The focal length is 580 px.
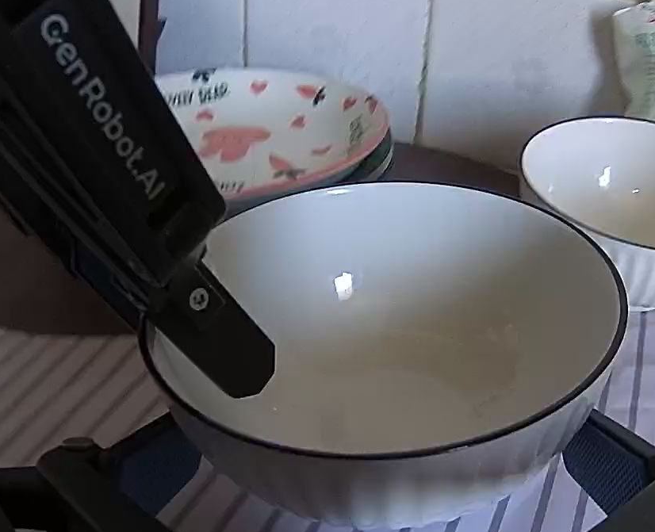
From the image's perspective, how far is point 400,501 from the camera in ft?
0.313

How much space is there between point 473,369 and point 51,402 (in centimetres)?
16.0

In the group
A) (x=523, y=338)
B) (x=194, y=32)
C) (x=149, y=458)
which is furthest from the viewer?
(x=194, y=32)

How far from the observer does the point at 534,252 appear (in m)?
0.151

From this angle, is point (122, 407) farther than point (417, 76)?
No

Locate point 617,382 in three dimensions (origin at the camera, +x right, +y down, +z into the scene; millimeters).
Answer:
(116, 47, 215)

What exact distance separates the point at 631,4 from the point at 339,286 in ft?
0.874

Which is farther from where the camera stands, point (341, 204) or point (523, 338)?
point (341, 204)

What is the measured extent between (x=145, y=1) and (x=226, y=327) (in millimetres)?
372

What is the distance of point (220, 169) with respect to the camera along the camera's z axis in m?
0.325

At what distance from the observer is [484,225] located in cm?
16.4

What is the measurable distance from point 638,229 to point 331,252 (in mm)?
172

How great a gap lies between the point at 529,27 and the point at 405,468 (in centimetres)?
32.6

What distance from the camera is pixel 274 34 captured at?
42.9cm

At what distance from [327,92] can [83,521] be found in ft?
1.098

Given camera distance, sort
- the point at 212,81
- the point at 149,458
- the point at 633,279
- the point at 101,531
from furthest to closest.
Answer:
the point at 212,81
the point at 633,279
the point at 149,458
the point at 101,531

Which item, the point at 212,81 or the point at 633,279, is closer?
the point at 633,279

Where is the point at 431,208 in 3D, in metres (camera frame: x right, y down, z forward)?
(0.030, -0.017, 0.171)

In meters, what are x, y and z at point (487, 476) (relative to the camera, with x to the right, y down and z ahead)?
(0.028, 0.037, 0.097)

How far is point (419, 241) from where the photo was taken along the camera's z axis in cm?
17.4

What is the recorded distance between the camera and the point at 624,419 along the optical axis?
198 millimetres

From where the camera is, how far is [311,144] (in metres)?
0.343

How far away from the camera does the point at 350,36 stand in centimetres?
40.0
